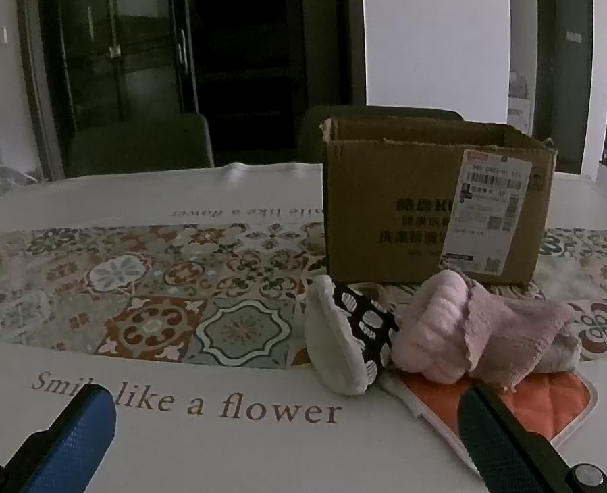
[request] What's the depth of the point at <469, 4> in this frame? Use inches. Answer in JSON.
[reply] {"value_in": 52.7}
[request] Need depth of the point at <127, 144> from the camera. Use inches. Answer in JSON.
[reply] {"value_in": 35.6}
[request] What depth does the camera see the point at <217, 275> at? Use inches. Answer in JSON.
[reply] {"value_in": 18.5}
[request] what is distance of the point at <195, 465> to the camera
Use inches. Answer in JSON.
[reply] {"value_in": 9.7}
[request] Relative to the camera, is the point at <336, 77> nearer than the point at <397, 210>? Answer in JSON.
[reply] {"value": false}
